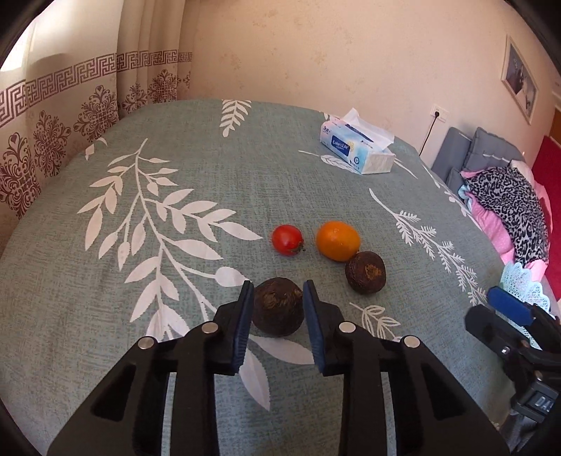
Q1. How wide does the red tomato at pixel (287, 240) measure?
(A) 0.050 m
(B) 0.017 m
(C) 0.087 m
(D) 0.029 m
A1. (D) 0.029 m

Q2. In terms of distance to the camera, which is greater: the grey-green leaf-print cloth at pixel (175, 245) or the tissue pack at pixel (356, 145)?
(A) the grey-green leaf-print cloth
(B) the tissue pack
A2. (B) the tissue pack

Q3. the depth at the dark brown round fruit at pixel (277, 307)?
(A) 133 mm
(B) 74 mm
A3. (A) 133 mm

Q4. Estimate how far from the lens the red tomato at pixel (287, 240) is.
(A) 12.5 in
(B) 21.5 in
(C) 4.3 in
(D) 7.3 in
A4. (D) 7.3 in

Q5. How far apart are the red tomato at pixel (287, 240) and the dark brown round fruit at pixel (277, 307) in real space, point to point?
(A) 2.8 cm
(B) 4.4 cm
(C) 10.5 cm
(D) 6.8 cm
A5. (D) 6.8 cm

